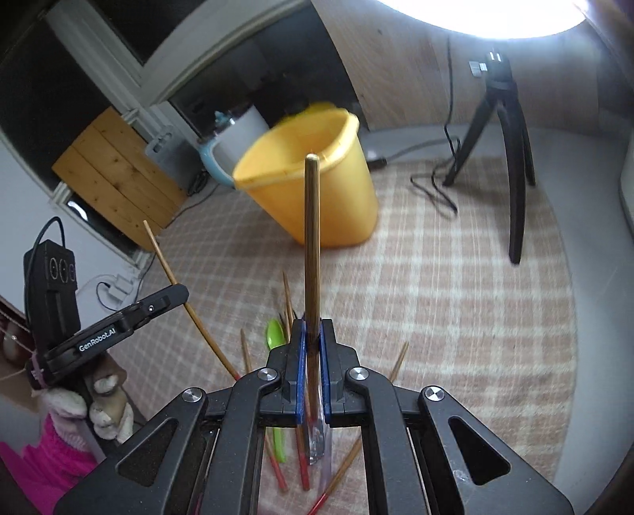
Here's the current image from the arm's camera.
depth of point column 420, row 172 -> That's 330 millimeters.
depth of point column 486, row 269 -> That's 217 millimeters.
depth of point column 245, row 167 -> That's 278 millimeters.
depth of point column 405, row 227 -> That's 293 millimeters.
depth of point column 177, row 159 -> That's 689 millimeters.
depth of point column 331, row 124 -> That's 262 millimeters.
